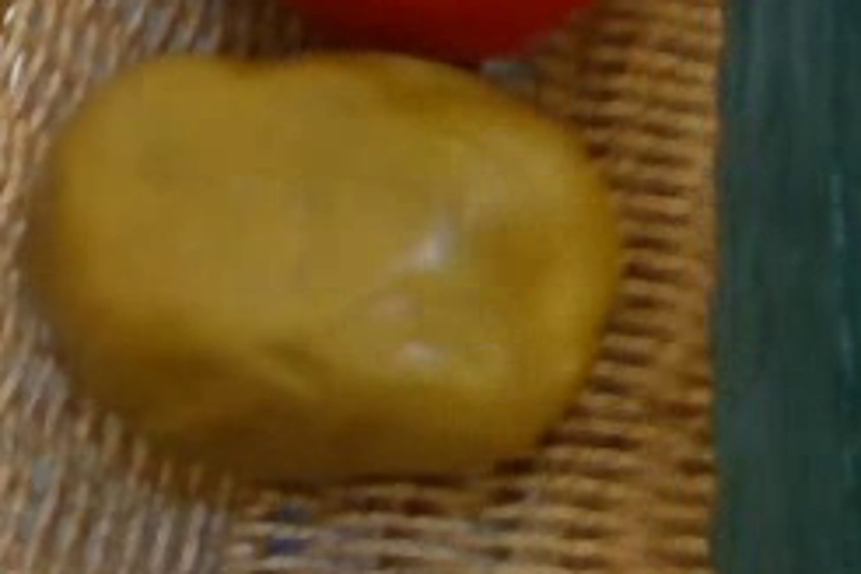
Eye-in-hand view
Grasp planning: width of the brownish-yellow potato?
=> Looks like 0.062 meters.
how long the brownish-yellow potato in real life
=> Looks like 0.087 meters.
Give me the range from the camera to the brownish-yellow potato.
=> 0.298 meters from the camera.
